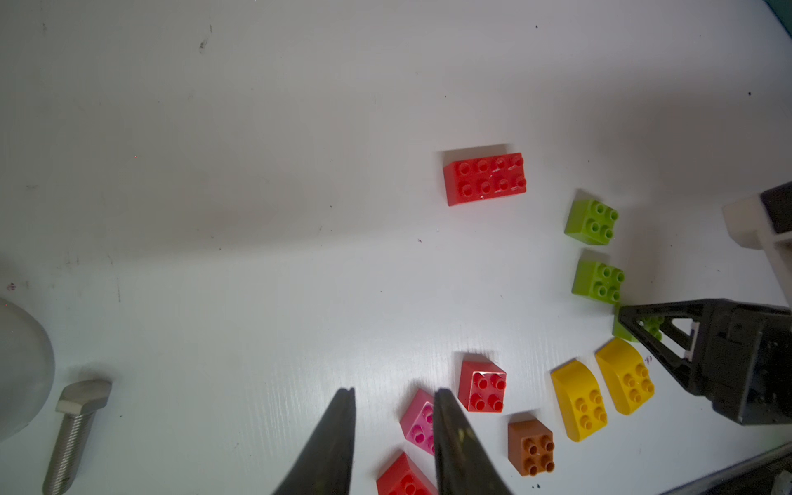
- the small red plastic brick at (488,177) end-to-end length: 6.8cm
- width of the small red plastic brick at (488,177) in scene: 3.1cm
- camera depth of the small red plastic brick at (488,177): 22.7cm
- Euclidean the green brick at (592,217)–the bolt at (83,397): 39.6cm
